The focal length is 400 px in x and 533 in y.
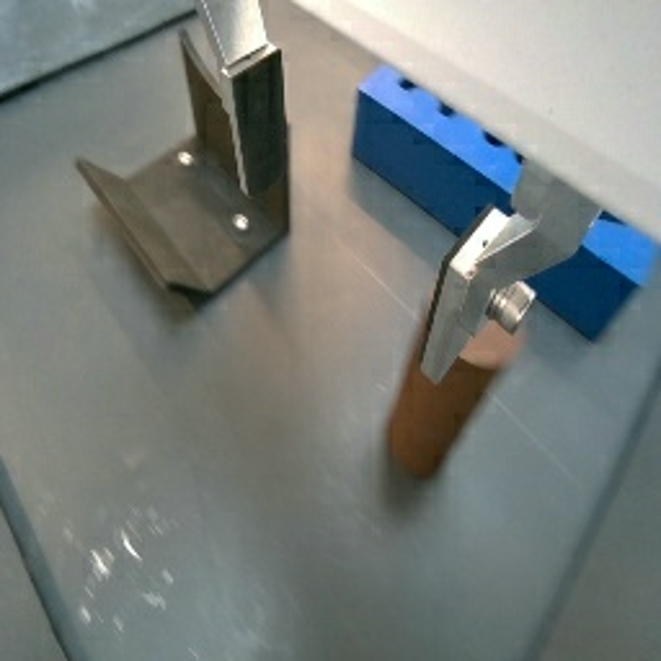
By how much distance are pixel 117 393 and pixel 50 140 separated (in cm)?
21.8

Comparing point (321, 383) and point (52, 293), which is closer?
point (321, 383)

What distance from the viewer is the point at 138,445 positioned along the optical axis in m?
0.243

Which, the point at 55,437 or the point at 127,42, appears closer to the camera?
the point at 55,437

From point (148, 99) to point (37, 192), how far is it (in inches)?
4.80

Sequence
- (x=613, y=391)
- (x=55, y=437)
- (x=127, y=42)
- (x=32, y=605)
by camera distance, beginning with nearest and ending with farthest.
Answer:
(x=32, y=605)
(x=55, y=437)
(x=613, y=391)
(x=127, y=42)

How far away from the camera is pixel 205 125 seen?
336 millimetres

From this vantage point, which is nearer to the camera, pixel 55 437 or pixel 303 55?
pixel 55 437

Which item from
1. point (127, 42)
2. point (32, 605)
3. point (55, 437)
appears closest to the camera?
point (32, 605)

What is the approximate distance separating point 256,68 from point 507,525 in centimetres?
22.2

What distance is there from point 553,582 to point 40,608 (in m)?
0.270

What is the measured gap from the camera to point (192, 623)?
0.671 feet

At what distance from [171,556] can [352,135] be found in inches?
11.16

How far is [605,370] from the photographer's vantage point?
281mm

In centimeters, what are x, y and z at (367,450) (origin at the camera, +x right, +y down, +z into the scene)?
(2.8, 5.6, 24.8)

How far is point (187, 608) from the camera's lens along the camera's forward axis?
8.16 inches

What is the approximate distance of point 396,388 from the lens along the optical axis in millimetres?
267

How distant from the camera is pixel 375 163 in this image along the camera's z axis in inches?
13.85

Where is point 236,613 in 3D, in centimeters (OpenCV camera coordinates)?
(-4.5, 11.0, 20.7)

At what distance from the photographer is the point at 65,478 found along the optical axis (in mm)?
232

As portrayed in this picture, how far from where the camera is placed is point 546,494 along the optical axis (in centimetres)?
24.1

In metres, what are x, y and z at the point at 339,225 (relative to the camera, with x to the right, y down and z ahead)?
(0.013, -0.064, 0.328)

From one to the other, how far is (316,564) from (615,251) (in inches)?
9.49
